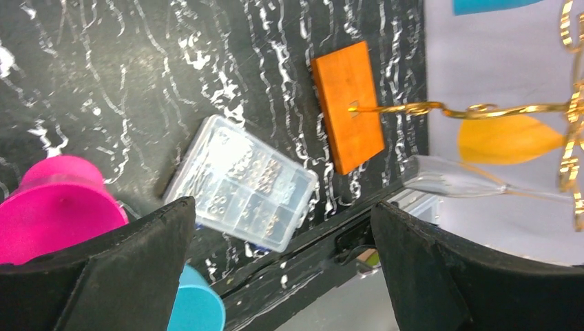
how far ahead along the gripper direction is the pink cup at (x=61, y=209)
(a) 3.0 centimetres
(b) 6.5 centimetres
(b)
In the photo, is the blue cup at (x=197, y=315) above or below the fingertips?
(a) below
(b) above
(a)
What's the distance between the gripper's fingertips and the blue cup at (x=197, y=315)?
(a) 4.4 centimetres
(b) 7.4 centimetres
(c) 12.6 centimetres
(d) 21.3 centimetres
(d)
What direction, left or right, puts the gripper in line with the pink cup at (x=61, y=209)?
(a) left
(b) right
(a)
